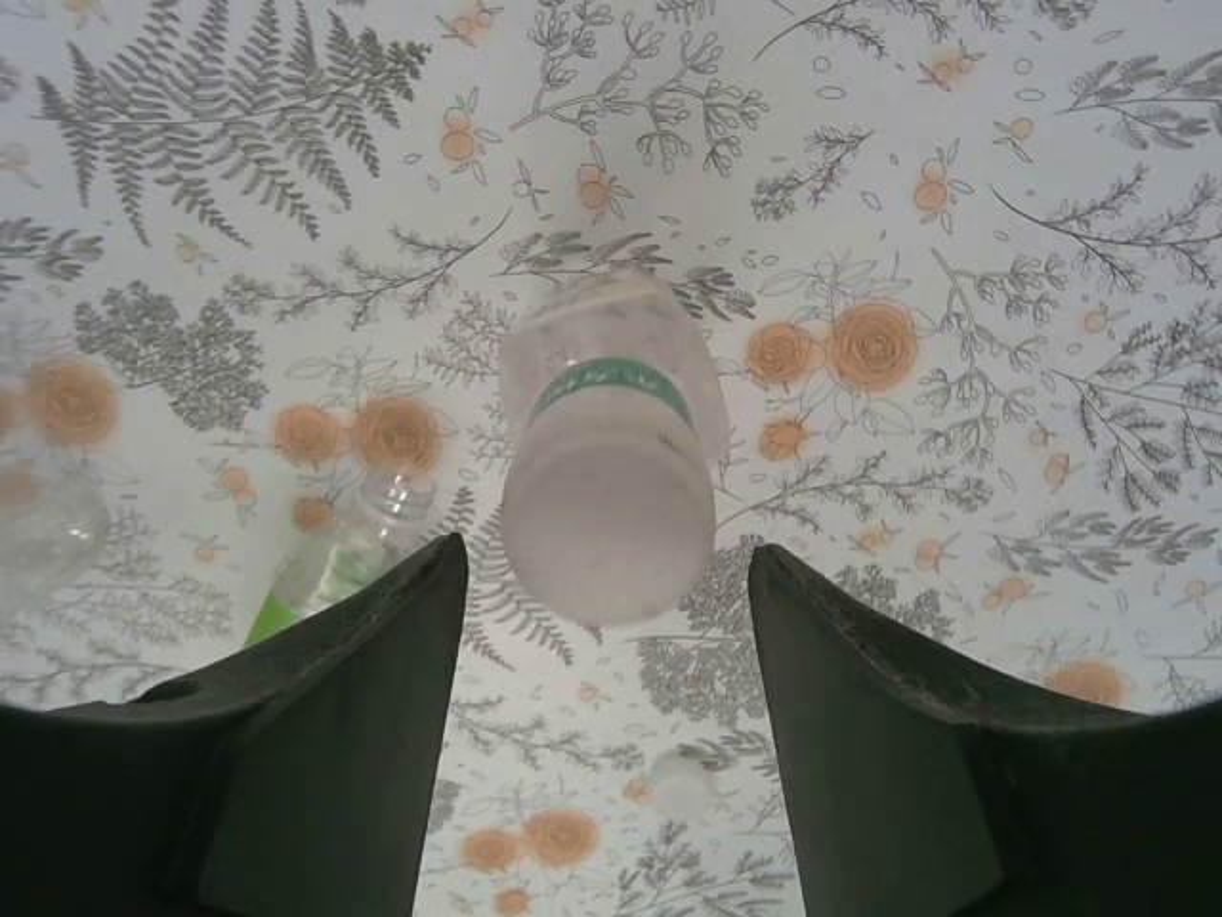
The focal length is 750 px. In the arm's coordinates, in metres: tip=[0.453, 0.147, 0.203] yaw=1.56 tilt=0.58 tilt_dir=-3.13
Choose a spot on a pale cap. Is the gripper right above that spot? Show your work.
Pale cap: pixel (608, 518)
Going straight down, the gripper lands at: (605, 552)
Offset right in the image ≈ 0.001 m
Offset up in the image ≈ 0.012 m
Image right, in the arm's axes = (cos(yaw), sin(yaw)) = (cos(1.56), sin(1.56)) = (0.011, 1.000)
Image up, in the arm's axes = (-sin(yaw), cos(yaw)) = (-1.000, 0.011)
Move = offset right × image right + offset up × image up = 0.001 × (0.011, 1.000) + 0.012 × (-1.000, 0.011) = (-0.012, 0.001) m
Target = tip + move = (0.453, 0.147) + (-0.012, 0.001) = (0.441, 0.148) m
Length of the move = √((-0.012)² + 0.001²) = 0.012 m
Lined up (within 0.02 m)? 0.012 < 0.02, so yes
